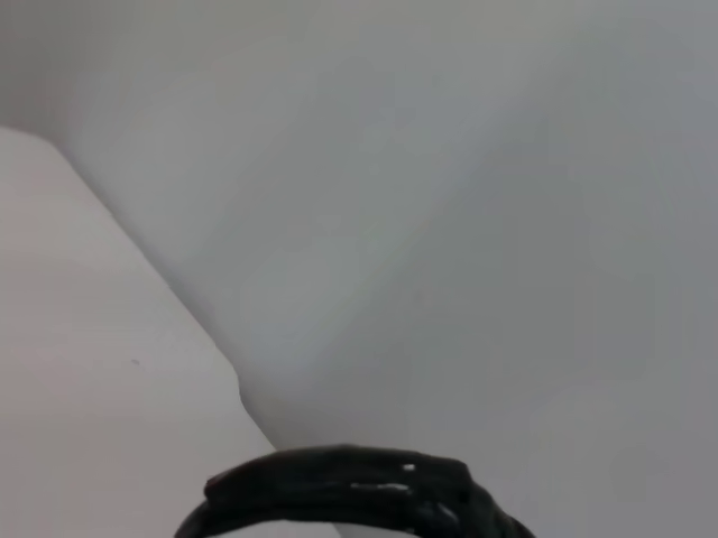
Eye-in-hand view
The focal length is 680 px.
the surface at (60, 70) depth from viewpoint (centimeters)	86.3
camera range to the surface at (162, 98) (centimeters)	72.6
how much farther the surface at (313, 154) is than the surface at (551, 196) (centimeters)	13.1
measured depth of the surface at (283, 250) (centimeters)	59.9
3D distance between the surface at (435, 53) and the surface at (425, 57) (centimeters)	0.9
